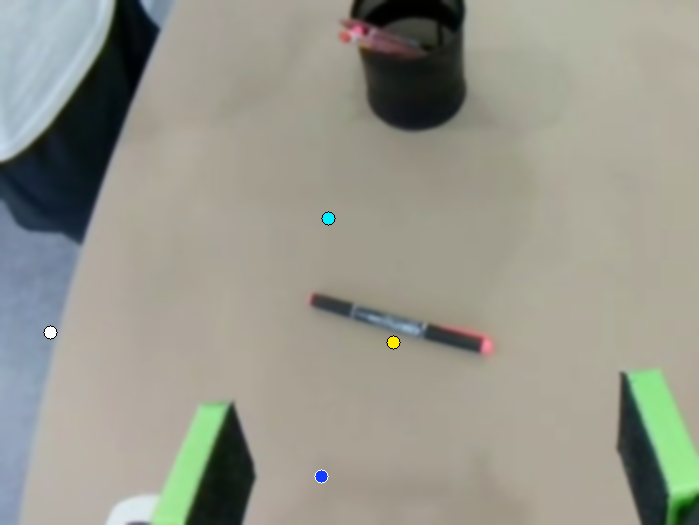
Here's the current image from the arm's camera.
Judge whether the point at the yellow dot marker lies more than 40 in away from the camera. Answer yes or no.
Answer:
No.
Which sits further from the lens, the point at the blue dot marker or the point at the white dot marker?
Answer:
point at the white dot marker
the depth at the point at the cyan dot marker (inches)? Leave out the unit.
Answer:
20.8
